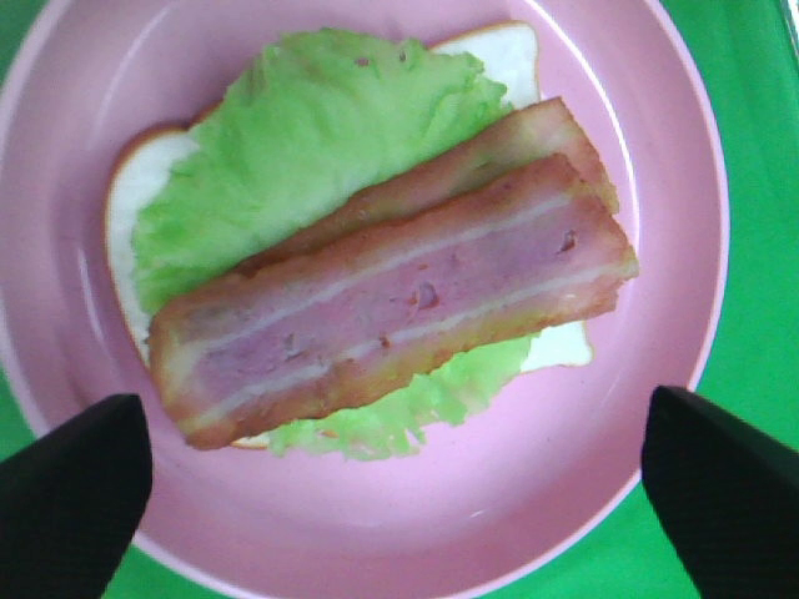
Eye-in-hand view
With fingers that open to 2 centimeters, is the bacon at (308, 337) narrow enough for the gripper to close around it?
Options: No | Yes
No
If you start at the plate at (503, 489) and move toward the bacon in the picture, do you go down or up?
Options: up | down
up
When the bacon is moved to the plate at (503, 489), does it go right or left in the photo?
Options: left | right
right
